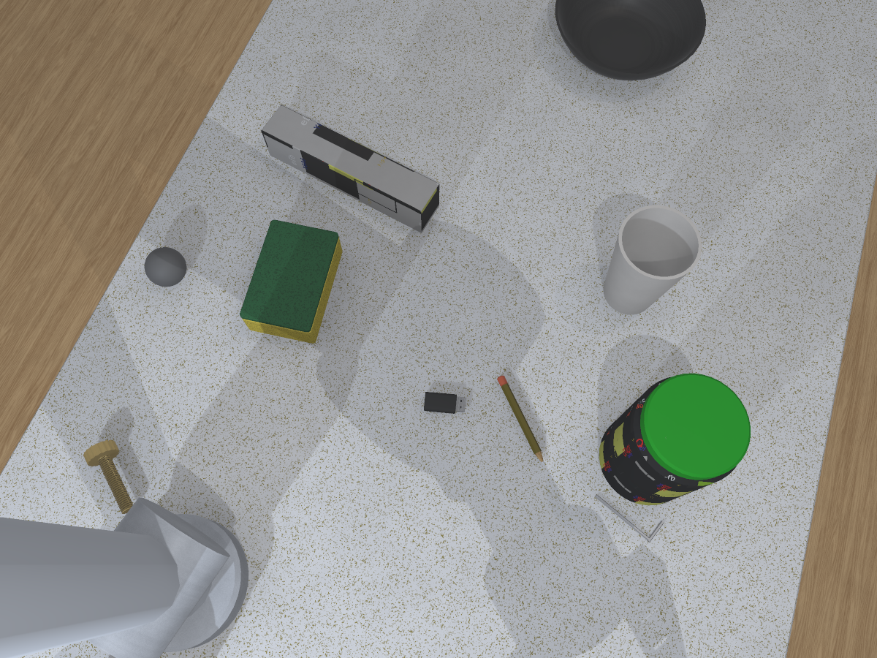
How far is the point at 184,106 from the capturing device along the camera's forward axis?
6.142 ft

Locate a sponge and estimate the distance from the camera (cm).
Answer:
[292,281], 70.6 cm

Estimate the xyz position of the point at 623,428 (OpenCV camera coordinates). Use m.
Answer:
(0.152, 0.082, 0.597)

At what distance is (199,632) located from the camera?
0.60 meters

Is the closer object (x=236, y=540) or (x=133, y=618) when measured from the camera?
(x=133, y=618)

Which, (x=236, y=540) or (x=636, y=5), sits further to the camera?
(x=636, y=5)

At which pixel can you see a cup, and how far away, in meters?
(654, 253), 0.713 meters

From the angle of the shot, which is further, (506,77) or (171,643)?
(506,77)

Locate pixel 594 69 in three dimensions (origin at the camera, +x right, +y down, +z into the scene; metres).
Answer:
(0.170, -0.283, 0.795)

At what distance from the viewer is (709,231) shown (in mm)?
772

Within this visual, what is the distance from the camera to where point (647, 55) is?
846 mm

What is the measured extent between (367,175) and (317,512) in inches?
13.16

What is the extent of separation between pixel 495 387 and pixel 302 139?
32.4 cm

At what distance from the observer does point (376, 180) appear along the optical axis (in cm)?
73.7

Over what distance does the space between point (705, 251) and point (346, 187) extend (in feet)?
1.26

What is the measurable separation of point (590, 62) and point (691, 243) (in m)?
0.26

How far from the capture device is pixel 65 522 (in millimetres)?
666

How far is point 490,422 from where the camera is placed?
2.296 ft

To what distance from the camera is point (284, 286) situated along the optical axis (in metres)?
0.70
